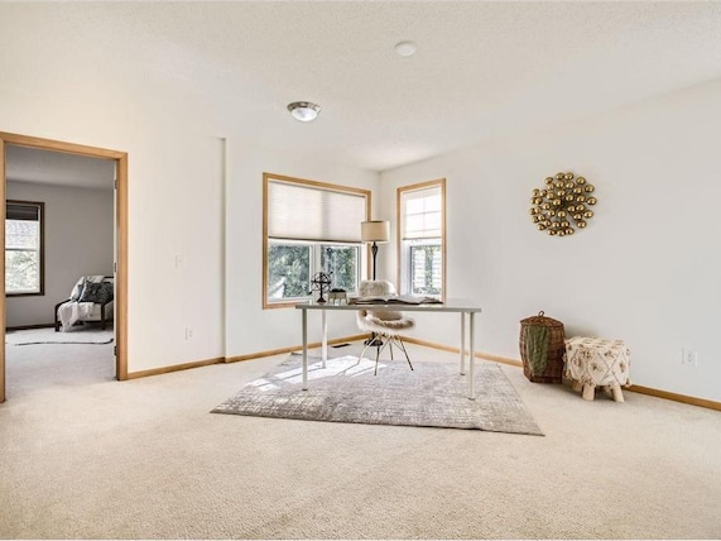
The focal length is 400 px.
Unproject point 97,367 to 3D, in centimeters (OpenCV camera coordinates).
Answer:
(-265, 97, 409)

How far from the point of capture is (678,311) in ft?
9.93

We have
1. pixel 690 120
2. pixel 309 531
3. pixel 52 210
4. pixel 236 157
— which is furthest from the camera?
pixel 52 210

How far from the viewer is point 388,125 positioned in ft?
12.5

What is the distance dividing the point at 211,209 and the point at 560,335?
354 cm

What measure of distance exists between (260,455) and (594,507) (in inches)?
64.0

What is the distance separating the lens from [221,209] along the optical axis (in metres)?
4.24

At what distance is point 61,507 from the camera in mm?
1739

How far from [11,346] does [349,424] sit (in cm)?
488

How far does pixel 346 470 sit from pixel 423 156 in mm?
3750

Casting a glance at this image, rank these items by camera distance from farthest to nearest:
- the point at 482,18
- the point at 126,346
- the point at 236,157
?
the point at 236,157
the point at 126,346
the point at 482,18

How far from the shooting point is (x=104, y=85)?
2.91m

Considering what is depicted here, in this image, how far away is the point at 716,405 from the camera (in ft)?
9.34

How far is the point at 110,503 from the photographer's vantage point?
1768mm

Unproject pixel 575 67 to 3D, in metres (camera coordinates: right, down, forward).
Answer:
(1.41, -1.33, 2.64)

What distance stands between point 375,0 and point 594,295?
115 inches

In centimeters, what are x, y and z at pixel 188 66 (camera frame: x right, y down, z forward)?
(-112, -133, 263)

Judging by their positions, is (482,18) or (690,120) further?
(690,120)

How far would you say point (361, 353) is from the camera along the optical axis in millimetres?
4594

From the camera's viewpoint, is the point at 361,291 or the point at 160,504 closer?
the point at 160,504

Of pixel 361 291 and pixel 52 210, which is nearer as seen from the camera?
pixel 361 291

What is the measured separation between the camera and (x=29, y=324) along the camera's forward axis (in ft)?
21.8

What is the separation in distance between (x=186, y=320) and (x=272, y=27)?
2862 mm
